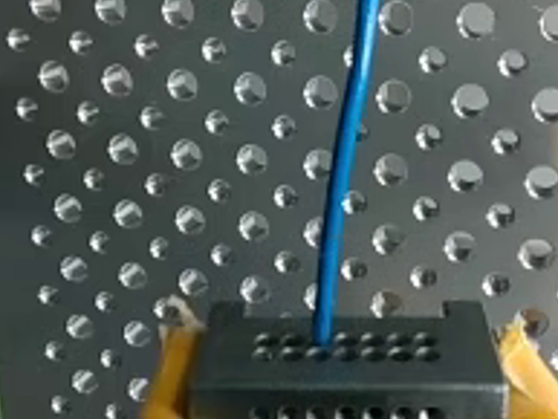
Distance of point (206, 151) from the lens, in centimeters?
25 centimeters
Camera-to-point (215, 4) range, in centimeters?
24 centimeters
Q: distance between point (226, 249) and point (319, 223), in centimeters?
3 centimeters
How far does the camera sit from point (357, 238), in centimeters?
24 centimeters
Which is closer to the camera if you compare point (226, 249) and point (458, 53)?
point (458, 53)
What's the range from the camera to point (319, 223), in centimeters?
24 centimeters
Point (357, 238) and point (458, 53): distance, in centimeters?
6 centimeters
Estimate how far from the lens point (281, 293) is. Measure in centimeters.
26 centimeters
